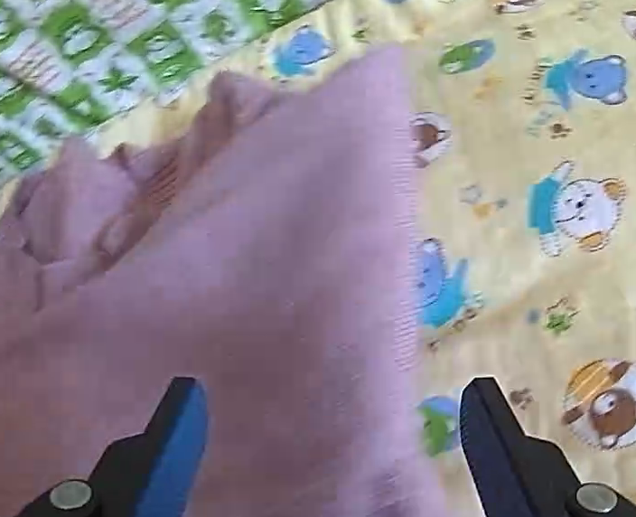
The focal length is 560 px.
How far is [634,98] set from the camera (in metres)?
0.178

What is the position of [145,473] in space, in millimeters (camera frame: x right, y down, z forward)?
(-28, 35, 84)

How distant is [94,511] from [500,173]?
0.585 feet

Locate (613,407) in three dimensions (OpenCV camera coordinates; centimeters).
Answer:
(9.2, 4.7, 15.2)

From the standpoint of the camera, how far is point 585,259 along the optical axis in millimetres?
174

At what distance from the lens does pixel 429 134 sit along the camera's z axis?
228mm

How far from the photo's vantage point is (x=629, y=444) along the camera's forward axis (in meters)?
0.144

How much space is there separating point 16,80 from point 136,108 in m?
0.093

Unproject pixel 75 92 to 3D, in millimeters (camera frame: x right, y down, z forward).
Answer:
(-168, -113, 348)

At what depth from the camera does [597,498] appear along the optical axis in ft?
0.237

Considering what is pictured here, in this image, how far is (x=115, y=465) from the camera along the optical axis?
86mm

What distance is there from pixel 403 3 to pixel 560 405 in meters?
0.215

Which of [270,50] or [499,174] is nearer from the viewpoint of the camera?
[499,174]

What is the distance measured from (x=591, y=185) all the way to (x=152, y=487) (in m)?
0.168

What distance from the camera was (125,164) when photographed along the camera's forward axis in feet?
1.045

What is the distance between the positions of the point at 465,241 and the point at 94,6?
0.857 ft

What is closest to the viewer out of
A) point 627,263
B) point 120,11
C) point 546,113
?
point 627,263

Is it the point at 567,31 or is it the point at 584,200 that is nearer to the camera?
the point at 584,200

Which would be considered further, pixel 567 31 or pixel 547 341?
pixel 567 31

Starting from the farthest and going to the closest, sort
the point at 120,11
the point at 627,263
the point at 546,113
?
the point at 120,11, the point at 546,113, the point at 627,263

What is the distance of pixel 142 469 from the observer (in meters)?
0.085

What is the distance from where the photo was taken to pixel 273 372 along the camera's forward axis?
0.632 ft

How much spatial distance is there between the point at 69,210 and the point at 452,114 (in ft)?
0.750
